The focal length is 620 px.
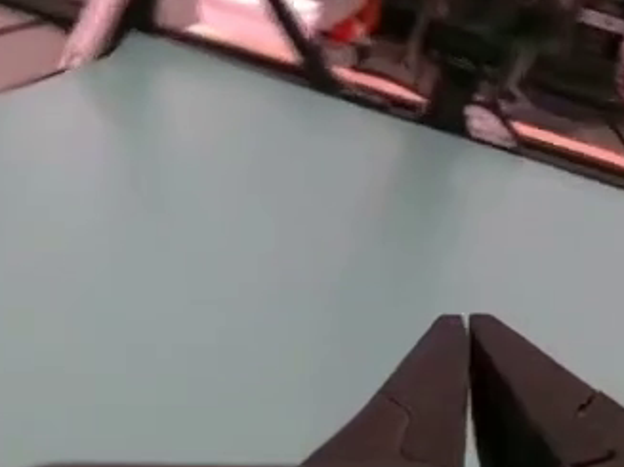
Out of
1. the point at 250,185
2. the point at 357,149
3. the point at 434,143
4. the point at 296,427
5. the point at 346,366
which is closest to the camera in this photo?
the point at 296,427

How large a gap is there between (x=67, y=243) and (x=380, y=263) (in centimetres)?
19.8

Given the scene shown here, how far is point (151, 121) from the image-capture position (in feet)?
1.81

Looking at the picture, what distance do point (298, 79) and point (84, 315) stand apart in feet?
1.53

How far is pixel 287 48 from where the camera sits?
788 mm

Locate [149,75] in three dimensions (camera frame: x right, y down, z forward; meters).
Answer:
(-0.158, -0.158, 0.642)

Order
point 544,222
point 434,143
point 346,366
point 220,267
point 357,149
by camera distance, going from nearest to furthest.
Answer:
point 346,366 < point 220,267 < point 544,222 < point 357,149 < point 434,143

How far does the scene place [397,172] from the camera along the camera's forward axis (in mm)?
574

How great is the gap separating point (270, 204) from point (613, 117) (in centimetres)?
302.7

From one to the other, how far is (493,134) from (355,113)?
16.2 centimetres

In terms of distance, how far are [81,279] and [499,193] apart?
390 millimetres

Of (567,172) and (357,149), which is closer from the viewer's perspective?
(357,149)

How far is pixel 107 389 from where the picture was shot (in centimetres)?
29.7

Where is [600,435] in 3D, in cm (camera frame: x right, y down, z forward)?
(2.9, 2.1, 5.9)

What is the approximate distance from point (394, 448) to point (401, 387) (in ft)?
0.05

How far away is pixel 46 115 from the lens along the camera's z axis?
1.704 ft

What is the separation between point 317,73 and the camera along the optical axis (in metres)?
0.70

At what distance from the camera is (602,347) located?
0.40 m

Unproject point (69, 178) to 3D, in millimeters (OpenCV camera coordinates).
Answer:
(-162, -38, 446)

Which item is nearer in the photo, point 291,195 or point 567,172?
point 291,195

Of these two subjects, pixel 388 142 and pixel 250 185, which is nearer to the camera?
pixel 250 185

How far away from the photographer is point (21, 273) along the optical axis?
35.4 cm

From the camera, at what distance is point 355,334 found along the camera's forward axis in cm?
36.3
